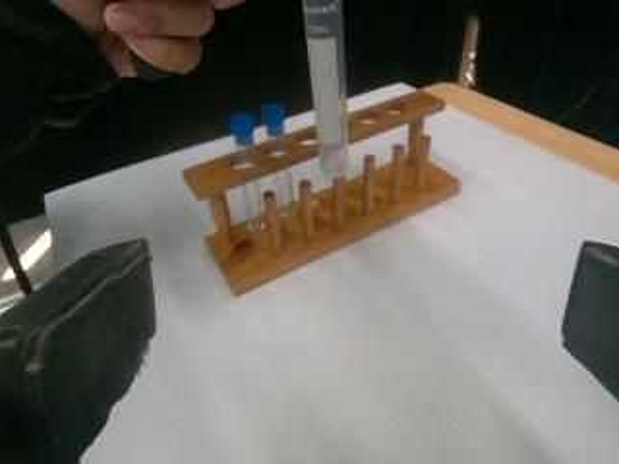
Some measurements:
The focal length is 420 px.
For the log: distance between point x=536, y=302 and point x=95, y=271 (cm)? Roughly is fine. 31 centimetres.
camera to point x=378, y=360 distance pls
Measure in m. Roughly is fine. 0.28 metres.
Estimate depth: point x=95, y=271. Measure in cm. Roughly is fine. 7 centimetres.
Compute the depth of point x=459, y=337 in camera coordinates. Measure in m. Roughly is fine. 0.29 metres.
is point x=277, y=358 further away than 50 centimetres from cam Nope.
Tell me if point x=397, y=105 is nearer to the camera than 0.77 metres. Yep.
